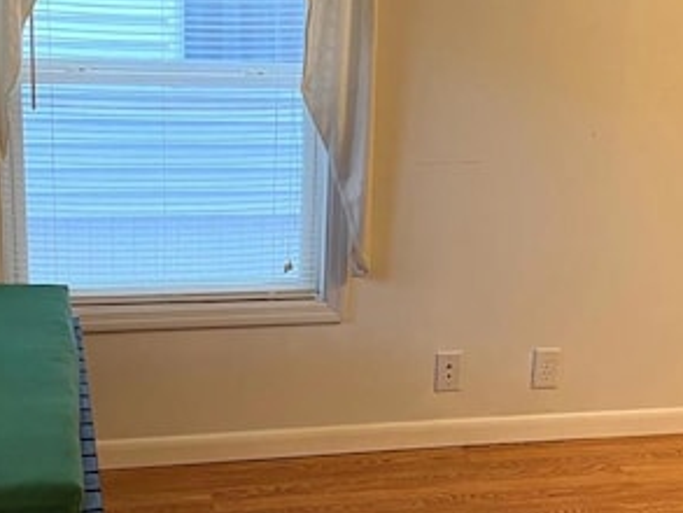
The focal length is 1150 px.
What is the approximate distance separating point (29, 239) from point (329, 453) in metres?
1.08

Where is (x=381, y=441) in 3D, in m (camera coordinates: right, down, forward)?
(0.12, 0.56, 3.51)

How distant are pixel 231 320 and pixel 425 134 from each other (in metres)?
0.77

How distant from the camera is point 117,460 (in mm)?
3335

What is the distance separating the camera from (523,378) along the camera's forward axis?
11.7 ft

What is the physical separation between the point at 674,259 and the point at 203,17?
5.29ft

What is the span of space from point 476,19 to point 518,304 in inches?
34.1

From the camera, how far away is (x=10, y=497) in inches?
71.7

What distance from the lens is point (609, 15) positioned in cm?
332

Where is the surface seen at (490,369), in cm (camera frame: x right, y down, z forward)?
(46, 35, 354)

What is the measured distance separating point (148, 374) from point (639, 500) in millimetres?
1443

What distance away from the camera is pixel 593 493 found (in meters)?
3.29

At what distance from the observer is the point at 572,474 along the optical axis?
340 centimetres

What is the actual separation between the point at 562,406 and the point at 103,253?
150cm

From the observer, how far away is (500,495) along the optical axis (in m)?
3.25

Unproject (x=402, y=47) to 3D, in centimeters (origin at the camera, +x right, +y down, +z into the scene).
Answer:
(17, -58, 322)

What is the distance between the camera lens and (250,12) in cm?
315

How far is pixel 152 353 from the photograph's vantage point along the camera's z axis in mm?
3295
